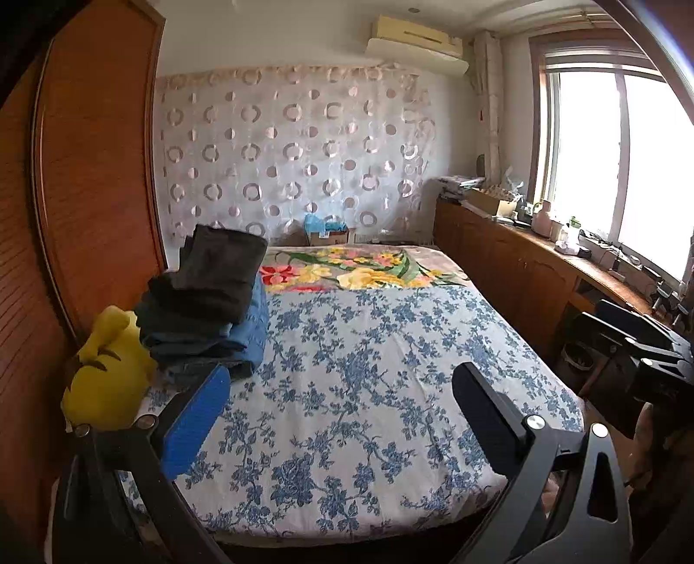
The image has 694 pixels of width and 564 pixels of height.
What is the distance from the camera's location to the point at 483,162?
1931 mm

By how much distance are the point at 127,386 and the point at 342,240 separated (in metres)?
1.770

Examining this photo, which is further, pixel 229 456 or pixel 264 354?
pixel 264 354

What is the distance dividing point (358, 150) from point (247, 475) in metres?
2.145

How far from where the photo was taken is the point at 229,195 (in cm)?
188.1

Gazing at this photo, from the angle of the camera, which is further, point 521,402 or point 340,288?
point 340,288

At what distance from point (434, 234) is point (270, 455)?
2371 millimetres

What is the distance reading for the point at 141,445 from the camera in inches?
2.04

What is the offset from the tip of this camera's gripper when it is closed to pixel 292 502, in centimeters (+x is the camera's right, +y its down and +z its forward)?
(-4.6, 17.1, 6.8)

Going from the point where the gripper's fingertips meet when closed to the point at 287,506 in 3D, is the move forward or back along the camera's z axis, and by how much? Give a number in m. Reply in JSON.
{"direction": "forward", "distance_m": 0.063}

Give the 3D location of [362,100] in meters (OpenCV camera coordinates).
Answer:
(0.176, -1.490, 1.704)

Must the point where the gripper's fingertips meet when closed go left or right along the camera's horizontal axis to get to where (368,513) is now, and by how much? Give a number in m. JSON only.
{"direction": "right", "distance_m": 0.028}

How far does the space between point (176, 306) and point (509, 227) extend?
1852 millimetres

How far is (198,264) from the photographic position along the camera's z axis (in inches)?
14.57

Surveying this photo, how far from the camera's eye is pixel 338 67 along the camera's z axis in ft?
5.064

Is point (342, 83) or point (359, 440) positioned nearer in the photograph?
point (359, 440)

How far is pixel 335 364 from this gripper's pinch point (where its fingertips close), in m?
0.260

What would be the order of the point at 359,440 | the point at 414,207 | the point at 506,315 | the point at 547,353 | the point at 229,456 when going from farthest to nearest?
the point at 414,207 > the point at 506,315 > the point at 547,353 > the point at 359,440 > the point at 229,456

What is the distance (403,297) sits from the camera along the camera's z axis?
0.563 meters

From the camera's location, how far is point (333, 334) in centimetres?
44.3

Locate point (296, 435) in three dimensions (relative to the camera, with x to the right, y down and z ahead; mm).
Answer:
(-50, 165, 272)

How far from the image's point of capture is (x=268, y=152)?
179.3 centimetres

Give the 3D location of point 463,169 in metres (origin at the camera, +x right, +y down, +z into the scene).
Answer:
(1.125, -1.108, 2.083)

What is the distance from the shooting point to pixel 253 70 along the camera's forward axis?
4.768 ft

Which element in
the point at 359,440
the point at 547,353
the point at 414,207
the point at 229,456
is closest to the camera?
the point at 229,456

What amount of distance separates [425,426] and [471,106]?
2.626m

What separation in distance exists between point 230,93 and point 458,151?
6.472 feet
